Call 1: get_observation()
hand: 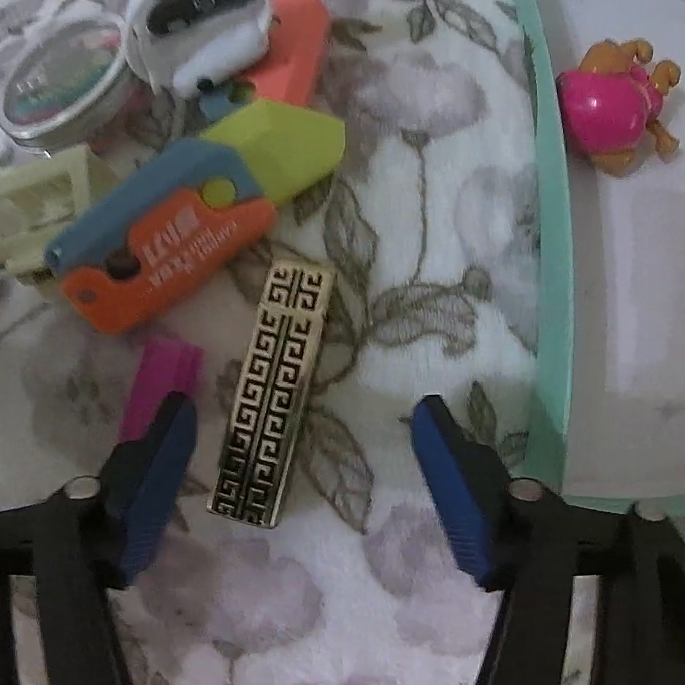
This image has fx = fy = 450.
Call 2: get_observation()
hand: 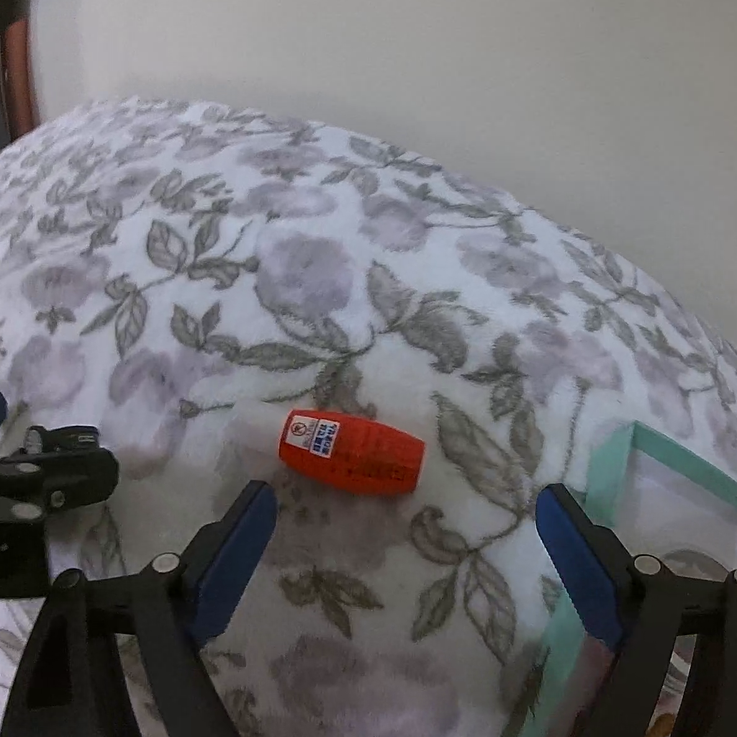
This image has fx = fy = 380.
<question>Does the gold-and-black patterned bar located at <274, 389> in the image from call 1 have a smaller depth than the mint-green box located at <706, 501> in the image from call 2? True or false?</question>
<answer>True.</answer>
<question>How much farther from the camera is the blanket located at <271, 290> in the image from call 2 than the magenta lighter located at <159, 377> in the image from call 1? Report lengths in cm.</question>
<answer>5.3 cm.</answer>
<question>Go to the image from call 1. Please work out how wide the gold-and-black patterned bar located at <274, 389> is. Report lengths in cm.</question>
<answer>About 2.0 cm.</answer>
